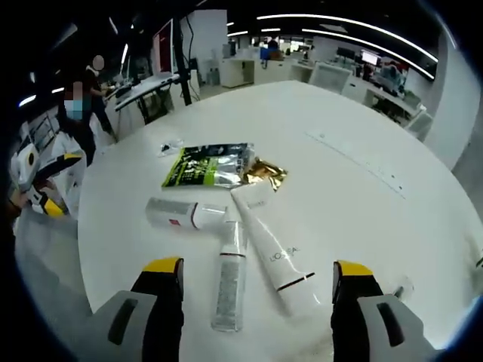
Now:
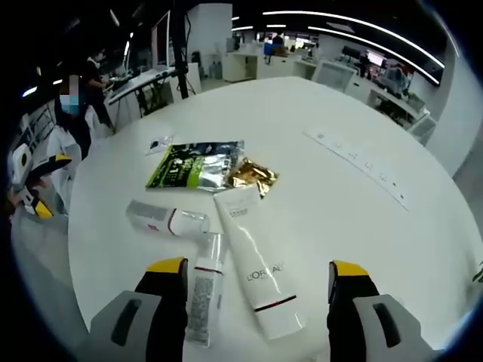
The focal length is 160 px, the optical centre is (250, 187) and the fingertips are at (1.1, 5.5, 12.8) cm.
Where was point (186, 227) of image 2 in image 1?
[208, 219]
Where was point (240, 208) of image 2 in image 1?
[257, 201]
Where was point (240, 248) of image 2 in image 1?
[260, 234]
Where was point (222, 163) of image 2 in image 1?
[235, 162]
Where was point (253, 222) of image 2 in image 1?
[271, 213]
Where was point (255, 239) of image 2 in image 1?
[273, 226]
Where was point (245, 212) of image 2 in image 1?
[262, 204]
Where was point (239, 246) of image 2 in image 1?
[259, 233]
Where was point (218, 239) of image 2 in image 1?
[240, 228]
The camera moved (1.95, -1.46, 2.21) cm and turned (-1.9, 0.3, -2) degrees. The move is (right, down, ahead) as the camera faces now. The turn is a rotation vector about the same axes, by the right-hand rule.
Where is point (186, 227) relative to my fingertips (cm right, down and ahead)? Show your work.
Same point in image 1: (208, 219)
Lens distortion: too large to triangulate
Estimated depth ~ 16.4 cm
Right of the camera ~ -7.1 cm
Down from the camera ~ 4.4 cm
Offset = (right, down, depth) - fingertips = (-7.1, 4.4, 16.4) - (1.1, 5.5, 12.8) = (-8.2, -1.1, 3.6) cm
If I closed now, would that point be between the fingertips? no
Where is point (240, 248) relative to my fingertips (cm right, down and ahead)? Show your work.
Same point in image 1: (260, 234)
Lens distortion: too large to triangulate
Estimated depth ~ 15.6 cm
Right of the camera ~ -1.0 cm
Down from the camera ~ 6.3 cm
Offset = (right, down, depth) - fingertips = (-1.0, 6.3, 15.6) - (1.1, 5.5, 12.8) = (-2.1, 0.8, 2.8) cm
If I closed now, would that point be between the fingertips? no
